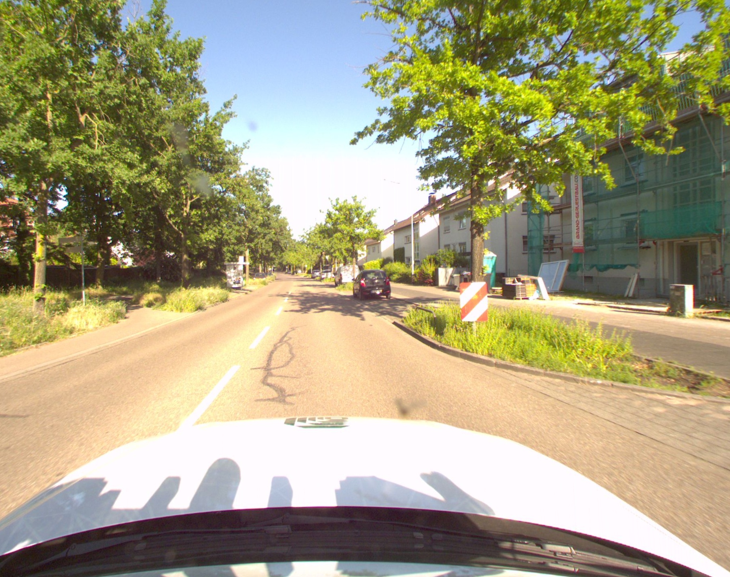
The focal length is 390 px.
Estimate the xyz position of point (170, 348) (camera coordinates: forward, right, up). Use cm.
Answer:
(782, -414, -126)

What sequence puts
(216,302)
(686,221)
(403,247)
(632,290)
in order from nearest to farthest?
(686,221), (632,290), (216,302), (403,247)

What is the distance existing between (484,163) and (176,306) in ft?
41.1

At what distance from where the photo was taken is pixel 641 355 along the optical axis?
22.0 ft

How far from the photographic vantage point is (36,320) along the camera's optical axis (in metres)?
8.96

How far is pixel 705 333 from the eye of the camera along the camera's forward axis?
8603 millimetres

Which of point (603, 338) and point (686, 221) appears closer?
point (603, 338)

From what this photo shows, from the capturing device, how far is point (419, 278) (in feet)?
110

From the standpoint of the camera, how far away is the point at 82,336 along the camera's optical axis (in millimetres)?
9266

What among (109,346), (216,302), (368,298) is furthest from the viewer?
(368,298)

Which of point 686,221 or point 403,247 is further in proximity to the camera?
point 403,247

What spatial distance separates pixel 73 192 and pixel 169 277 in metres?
25.0

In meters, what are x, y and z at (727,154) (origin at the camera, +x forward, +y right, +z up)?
(15.00, 12.11, 4.54)

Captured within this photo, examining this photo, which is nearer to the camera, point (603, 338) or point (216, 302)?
point (603, 338)

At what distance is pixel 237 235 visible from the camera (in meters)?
47.3

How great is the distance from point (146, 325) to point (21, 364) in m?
4.95

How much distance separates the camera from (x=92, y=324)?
35.3 ft

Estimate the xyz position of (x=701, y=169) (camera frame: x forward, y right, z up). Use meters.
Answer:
(16.16, 12.16, 4.38)

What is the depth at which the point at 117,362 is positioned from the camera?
6.44 m

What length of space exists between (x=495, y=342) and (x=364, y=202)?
24014mm

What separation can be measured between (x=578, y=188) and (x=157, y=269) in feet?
135

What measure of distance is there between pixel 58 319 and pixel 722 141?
21654 mm

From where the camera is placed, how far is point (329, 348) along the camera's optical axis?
25.0ft
